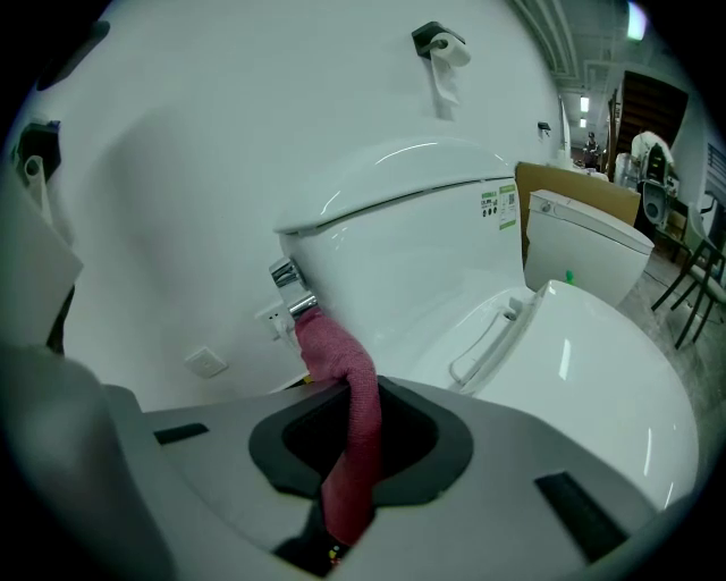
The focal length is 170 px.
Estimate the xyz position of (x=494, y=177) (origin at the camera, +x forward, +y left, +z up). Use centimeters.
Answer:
(18.5, -18.6, 16.5)

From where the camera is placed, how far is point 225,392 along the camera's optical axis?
0.42 meters

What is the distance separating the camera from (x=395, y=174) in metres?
0.12

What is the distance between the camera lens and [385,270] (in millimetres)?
140

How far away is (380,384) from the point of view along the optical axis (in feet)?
0.30

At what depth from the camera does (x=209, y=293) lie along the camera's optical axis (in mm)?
311

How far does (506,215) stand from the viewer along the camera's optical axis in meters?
0.22

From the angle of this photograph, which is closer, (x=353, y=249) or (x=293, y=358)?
(x=353, y=249)

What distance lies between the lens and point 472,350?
0.22m

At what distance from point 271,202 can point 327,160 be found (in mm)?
154

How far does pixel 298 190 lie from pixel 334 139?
14.3 centimetres

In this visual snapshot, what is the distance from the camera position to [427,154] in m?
0.13

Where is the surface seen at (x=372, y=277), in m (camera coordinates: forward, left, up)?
(0.134, -0.006, 0.011)

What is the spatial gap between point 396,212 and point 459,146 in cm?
13.0

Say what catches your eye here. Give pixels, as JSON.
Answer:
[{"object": "paper roll", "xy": [448, 50]}]

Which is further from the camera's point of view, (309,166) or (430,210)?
(309,166)

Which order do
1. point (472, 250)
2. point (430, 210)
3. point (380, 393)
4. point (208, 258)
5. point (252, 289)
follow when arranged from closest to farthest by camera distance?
point (380, 393) < point (430, 210) < point (472, 250) < point (208, 258) < point (252, 289)

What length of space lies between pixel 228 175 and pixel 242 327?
354 millimetres
